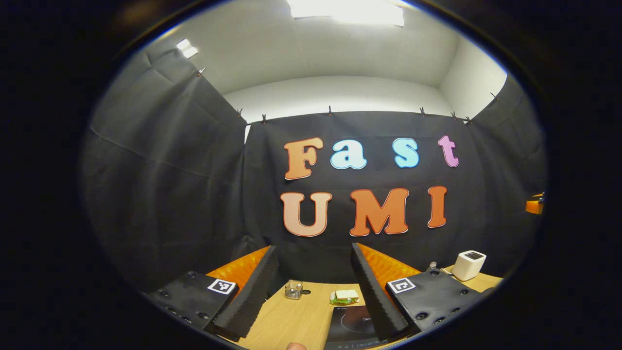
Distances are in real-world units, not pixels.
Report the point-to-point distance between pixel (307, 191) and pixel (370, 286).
0.849 metres
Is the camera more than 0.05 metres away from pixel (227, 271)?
yes
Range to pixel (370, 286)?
0.073 metres
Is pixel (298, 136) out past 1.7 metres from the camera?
no
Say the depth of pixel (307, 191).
0.920 metres
